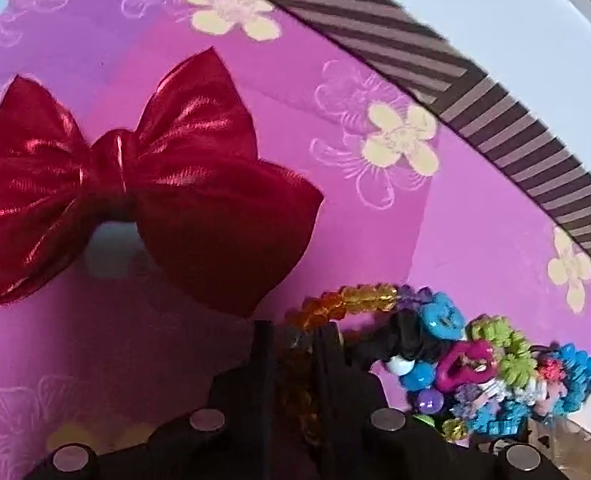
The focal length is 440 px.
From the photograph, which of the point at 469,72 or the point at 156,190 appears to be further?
the point at 469,72

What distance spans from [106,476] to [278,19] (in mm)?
176

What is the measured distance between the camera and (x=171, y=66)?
0.15 meters

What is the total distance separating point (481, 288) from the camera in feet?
0.54

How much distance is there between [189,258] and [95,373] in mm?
46

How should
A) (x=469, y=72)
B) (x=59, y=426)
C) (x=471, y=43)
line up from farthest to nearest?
(x=471, y=43) → (x=469, y=72) → (x=59, y=426)

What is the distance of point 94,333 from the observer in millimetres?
120

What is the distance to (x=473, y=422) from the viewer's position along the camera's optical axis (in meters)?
0.14

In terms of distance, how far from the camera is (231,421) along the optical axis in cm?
8.1

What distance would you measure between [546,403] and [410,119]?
128mm

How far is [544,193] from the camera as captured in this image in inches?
7.00

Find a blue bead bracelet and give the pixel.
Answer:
[584,385]

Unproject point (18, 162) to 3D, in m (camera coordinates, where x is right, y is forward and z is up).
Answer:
(-0.082, 0.110, 0.023)

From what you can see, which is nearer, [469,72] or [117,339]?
[117,339]

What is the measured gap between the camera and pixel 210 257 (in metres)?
0.12

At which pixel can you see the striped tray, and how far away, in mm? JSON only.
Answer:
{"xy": [348, 11], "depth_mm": 156}

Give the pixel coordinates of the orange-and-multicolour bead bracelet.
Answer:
(348, 297)

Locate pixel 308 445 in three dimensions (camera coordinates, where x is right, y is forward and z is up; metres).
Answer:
(0.004, 0.126, -0.063)

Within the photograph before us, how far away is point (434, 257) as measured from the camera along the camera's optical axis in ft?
0.53

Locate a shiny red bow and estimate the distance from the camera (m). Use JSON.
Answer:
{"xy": [125, 185], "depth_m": 0.115}

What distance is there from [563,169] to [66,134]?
184mm
